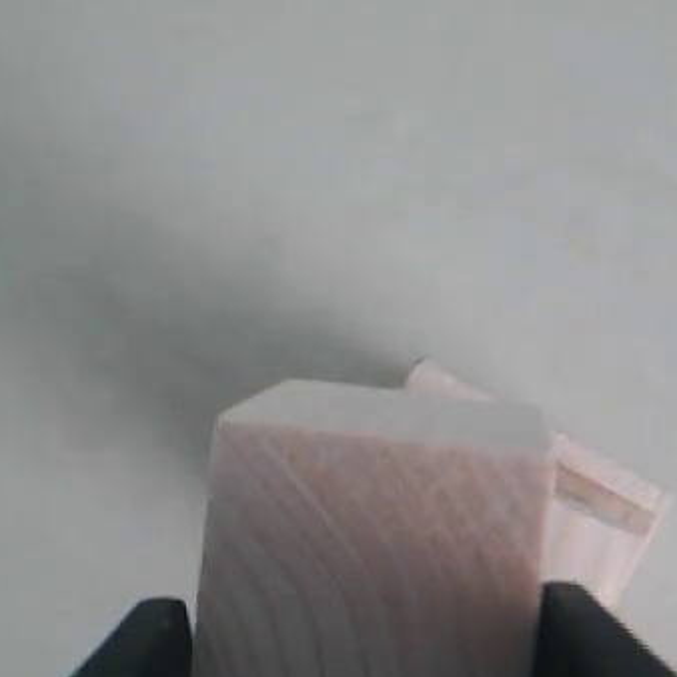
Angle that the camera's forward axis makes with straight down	12°
